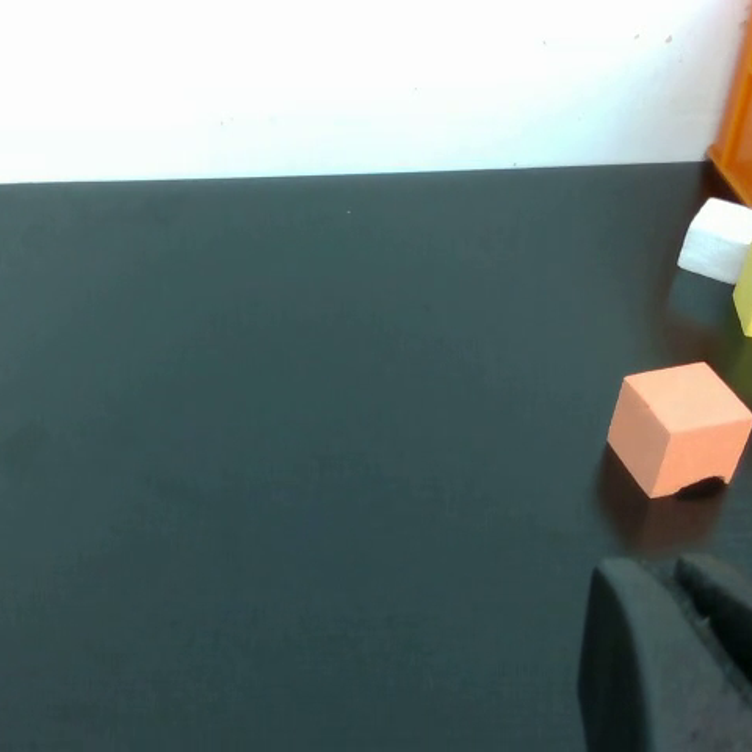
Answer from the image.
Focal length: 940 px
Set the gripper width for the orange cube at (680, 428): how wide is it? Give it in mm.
60 mm
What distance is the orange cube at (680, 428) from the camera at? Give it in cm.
37.6 cm
